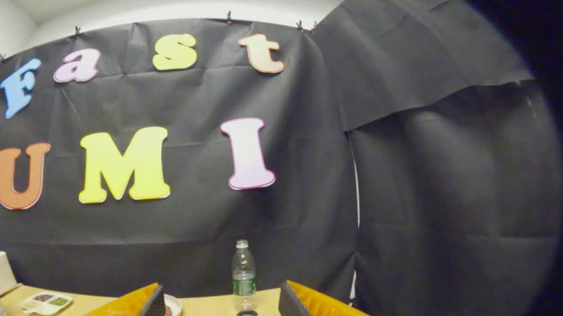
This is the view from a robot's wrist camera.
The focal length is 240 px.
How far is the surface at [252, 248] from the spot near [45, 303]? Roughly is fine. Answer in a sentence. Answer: The 3D distance between the surface at [252, 248] and the spot near [45, 303] comes to 743 mm.
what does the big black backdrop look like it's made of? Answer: it looks like black fabric or a similar sheet material.
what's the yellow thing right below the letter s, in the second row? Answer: it's a big yellow letter m.
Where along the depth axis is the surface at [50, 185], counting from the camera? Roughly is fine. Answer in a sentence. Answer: From where the picture was taken, the surface at [50, 185] is about 516 mm away.
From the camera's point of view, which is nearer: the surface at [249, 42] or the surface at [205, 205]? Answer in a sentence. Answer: Of the two, the surface at [249, 42] and the surface at [205, 205], the one nearest the camera is the surface at [205, 205].
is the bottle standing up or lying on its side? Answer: the bottle is standing upright.
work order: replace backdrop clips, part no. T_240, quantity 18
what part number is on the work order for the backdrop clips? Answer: the part number is T_240.
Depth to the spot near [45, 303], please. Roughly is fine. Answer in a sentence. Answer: The distance from the camera to the spot near [45, 303] is 263 mm.
